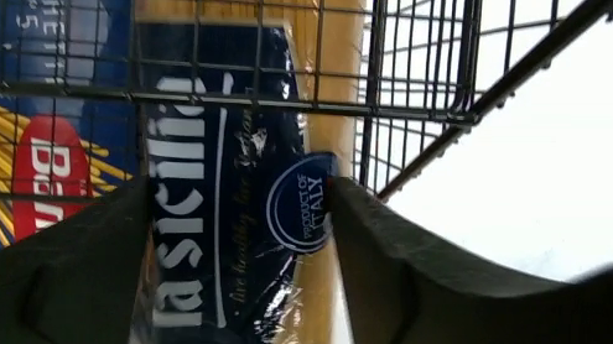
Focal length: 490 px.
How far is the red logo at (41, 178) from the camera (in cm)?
19.6
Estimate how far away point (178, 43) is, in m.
0.127
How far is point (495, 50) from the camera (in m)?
0.266
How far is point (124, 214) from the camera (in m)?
0.120
